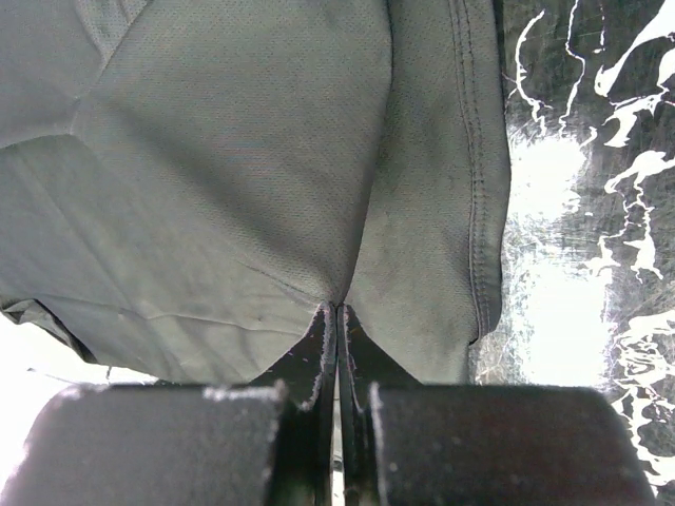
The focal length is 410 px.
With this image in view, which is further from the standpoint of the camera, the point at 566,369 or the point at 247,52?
the point at 566,369

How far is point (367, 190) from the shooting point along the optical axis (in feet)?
0.53

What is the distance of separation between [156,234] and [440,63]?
0.22 metres

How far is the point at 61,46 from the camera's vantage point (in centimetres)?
21.4

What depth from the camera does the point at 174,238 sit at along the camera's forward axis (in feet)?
0.93

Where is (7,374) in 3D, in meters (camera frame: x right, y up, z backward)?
(-0.590, -0.207, -0.722)

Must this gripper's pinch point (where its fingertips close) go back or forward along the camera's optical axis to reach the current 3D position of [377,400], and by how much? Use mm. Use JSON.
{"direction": "back", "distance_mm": 115}

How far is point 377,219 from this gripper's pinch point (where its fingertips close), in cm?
6.7

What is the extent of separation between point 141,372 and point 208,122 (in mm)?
405

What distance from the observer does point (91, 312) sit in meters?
0.43

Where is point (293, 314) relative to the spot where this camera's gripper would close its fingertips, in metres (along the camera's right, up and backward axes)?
(-0.031, -0.020, -0.136)

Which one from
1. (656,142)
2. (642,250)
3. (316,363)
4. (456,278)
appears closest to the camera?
(316,363)

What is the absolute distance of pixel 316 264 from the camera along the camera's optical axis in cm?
15.7

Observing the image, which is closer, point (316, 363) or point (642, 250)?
point (316, 363)

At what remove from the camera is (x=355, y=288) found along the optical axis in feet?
0.76

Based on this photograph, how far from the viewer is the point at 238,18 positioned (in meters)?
0.16

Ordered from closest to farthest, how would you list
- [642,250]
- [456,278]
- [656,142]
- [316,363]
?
[316,363]
[656,142]
[642,250]
[456,278]

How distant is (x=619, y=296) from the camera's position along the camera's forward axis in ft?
0.59

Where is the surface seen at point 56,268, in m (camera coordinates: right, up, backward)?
(-0.273, -0.010, -0.391)

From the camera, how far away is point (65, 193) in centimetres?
30.2

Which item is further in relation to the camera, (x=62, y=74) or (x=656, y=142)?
(x=62, y=74)

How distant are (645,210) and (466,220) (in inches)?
2.57

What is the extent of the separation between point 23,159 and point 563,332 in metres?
0.37

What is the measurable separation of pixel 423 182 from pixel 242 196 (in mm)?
79

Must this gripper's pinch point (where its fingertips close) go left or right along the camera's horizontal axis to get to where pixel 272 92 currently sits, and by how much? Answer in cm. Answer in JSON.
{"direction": "left", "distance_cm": 2.6}

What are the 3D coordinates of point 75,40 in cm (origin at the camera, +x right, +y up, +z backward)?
(-13.6, 11.1, -20.8)

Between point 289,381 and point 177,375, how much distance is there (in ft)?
1.38
